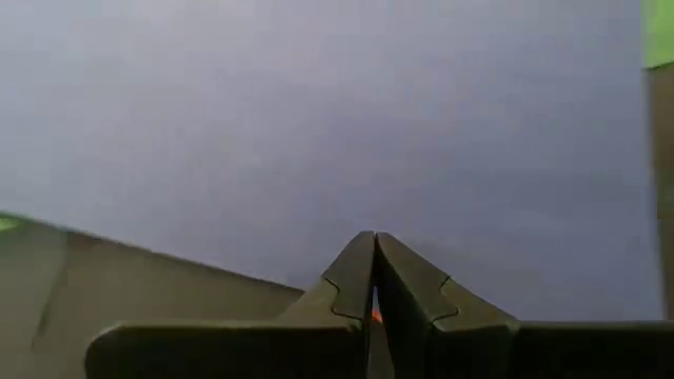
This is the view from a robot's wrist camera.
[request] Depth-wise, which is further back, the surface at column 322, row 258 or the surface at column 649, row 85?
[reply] The surface at column 649, row 85
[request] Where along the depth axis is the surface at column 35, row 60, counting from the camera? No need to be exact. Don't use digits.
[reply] Eleven centimetres
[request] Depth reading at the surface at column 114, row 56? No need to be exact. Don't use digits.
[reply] Eleven centimetres
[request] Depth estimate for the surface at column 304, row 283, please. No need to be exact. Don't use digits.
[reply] Ten centimetres
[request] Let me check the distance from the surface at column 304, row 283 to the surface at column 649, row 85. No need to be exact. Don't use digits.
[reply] Sixteen centimetres
